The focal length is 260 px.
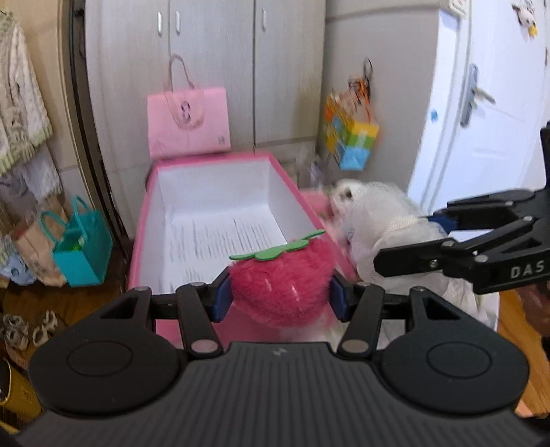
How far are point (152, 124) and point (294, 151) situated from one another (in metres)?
0.716

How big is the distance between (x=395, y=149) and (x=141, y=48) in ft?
3.321

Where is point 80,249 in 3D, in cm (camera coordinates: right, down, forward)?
(-75.5, 14.2, 76.0)

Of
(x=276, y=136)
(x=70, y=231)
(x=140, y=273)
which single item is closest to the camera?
(x=140, y=273)

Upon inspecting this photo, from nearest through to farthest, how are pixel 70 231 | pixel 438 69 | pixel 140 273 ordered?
pixel 140 273, pixel 438 69, pixel 70 231

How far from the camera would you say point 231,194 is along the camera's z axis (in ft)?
1.492

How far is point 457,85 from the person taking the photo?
1.886ft

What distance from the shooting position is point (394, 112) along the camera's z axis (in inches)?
29.79

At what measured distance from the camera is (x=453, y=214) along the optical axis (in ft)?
0.606

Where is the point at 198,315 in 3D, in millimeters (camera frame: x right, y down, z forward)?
(-27, 35, 78)

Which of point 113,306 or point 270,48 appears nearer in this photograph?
point 113,306

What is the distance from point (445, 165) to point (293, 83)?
747 millimetres

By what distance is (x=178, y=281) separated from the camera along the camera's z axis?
33.0 cm

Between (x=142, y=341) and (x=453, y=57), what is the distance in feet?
2.873

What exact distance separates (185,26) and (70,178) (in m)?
0.885

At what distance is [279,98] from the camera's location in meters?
1.094

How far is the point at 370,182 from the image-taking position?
0.948 m

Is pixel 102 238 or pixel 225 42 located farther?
pixel 102 238

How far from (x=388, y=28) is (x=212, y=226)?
0.857 meters

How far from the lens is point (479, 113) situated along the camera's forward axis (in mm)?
646

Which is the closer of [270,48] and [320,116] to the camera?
[270,48]

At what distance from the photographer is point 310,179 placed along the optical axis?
130.2 centimetres

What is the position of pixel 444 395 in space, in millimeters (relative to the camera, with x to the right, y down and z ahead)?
(37, 41, 36)
